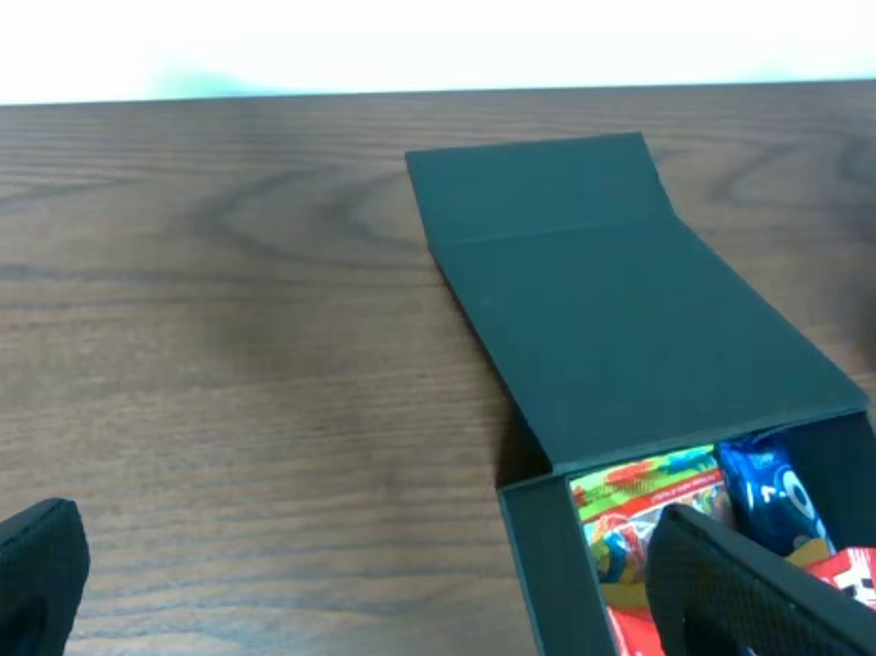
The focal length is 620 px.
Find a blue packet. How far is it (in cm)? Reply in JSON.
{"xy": [780, 522], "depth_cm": 35.0}
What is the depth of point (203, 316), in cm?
37.9
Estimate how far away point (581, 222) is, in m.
0.449
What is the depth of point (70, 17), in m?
0.389
